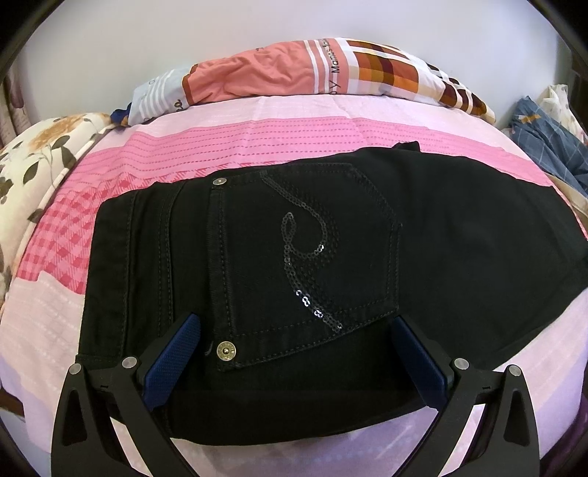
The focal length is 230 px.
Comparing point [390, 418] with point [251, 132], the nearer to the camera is point [390, 418].
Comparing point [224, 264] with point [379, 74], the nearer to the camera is point [224, 264].
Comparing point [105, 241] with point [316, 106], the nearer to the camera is point [105, 241].
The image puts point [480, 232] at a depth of 5.1 inches.
